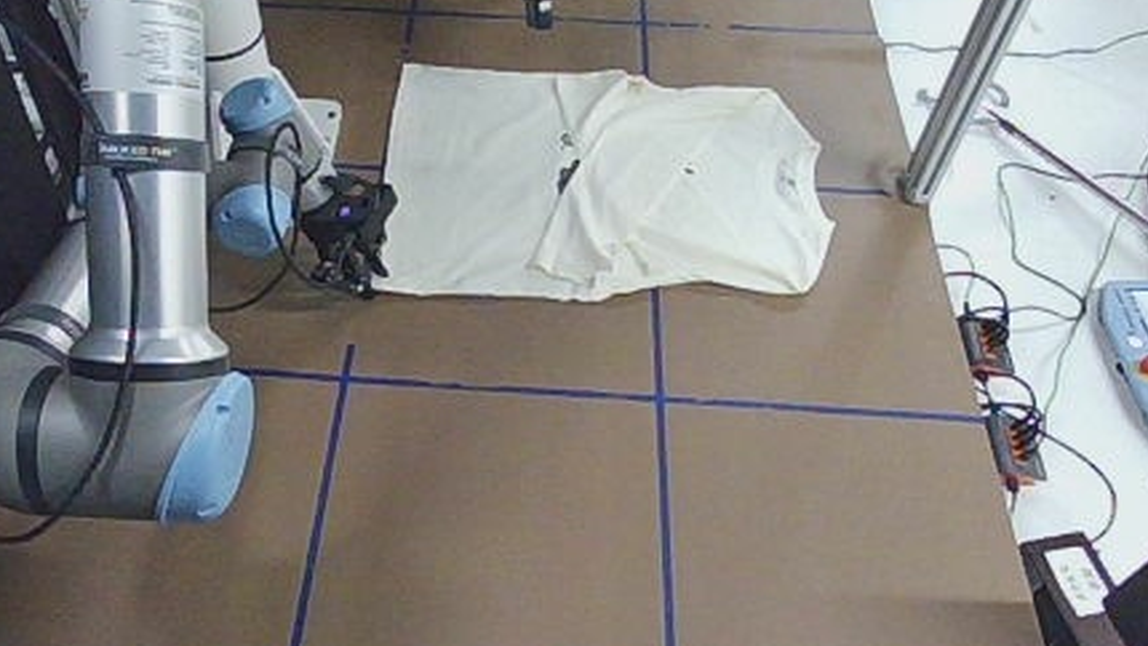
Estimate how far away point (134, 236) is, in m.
0.69
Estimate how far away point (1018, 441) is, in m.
1.28
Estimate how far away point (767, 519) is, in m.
1.14
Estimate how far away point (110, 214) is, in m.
0.69
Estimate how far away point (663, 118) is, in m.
1.54
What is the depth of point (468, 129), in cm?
152.9
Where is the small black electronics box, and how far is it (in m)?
(983, 337), 1.378 m
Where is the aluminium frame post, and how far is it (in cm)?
(1007, 9), 117.3 cm
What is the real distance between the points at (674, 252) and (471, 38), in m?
0.59
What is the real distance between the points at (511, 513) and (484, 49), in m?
0.88
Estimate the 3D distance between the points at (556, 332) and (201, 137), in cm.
66.7
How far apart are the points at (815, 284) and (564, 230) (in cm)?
35.1
